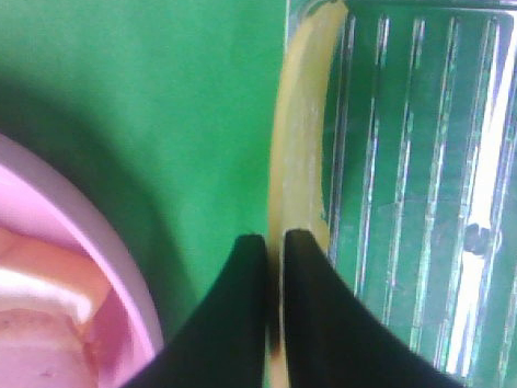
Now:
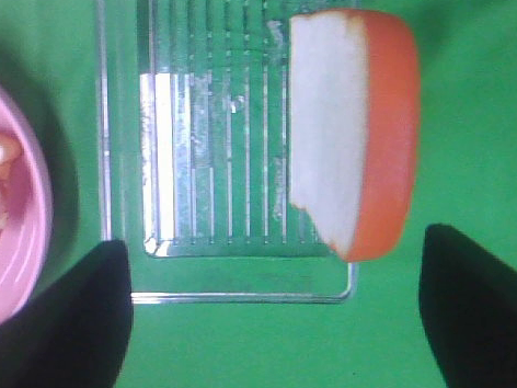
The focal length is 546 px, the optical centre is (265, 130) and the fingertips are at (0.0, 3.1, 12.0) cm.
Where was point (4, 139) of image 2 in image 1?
[91, 278]
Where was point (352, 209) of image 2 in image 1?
out of view
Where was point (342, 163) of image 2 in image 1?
out of view
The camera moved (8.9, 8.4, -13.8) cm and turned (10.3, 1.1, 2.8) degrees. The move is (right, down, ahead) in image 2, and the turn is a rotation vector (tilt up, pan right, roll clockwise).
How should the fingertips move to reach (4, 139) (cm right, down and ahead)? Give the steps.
Same point in image 1: (91, 278)
Lens distortion: small
Without the rotation = (91, 278) rotated by (-10.3, -1.1, -2.8) degrees = (77, 401)
Shift in y = 401 - 139 = 262 px
Pixels from centre = 401 - 130 = 271 px
Depth = (focal length * move down - pixels from centre * move ahead) / shift = (546 * 8.4 - 271 * (-13.8)) / 262 = (4586.4 - (-3739.8)) / 262 = 8326.2 / 262 = 31.8 cm
Right of the camera ≈ -15.0 cm
Down from the camera ≈ 0.5 cm
From the fingertips = (right, down, depth) - fingertips = (-15.0, 0.5, 31.8) - (0.0, 3.1, 12.0) = (-15.0, -2.6, 19.8) cm
Between the fingers? no
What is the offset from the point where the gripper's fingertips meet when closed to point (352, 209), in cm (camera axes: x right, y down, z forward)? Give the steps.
Same point in image 1: out of view, so can't triangulate
Depth ≈ 19.9 cm
Right of the camera = (x - centre x) * depth / focal length = (352 - 265) * 19.9 / 546 = 3.2 cm
Down from the camera = (y - centre y) * depth / focal length = (209 - 130) * 19.9 / 546 = 2.9 cm
From the fingertips = (right, down, depth) - fingertips = (3.2, 2.9, 19.9) - (0.0, 3.1, 12.0) = (3.2, -0.2, 7.9) cm
Between the fingers? no
